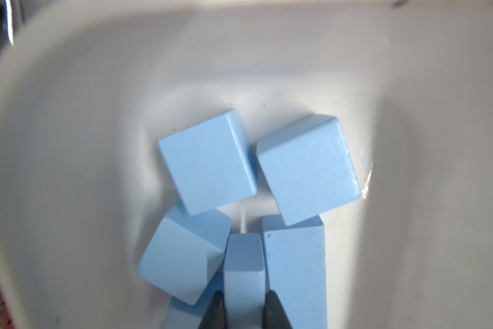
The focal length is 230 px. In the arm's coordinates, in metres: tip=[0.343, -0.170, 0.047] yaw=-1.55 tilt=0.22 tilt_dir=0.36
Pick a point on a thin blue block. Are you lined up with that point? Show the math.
Thin blue block: at (243, 258)
Going straight down, the gripper lands at: (247, 300)
Error right in the image ≈ -0.001 m
Error up in the image ≈ 0.022 m
Image right, in the arm's axes = (cos(yaw), sin(yaw)) = (cos(-1.55), sin(-1.55)) = (0.021, -1.000)
Image up, in the arm's axes = (-sin(yaw), cos(yaw)) = (1.000, 0.021)
Move = error right · image right + error up · image up = -0.001 · (0.021, -1.000) + 0.022 · (1.000, 0.021) = (0.022, 0.001) m
Target = tip + move = (0.343, -0.170) + (0.022, 0.001) = (0.365, -0.169) m
Distance to move = √(0.022² + 0.001²) = 0.022 m
Lined up (within 0.02 m)? 0.022 ≥ 0.02, so no
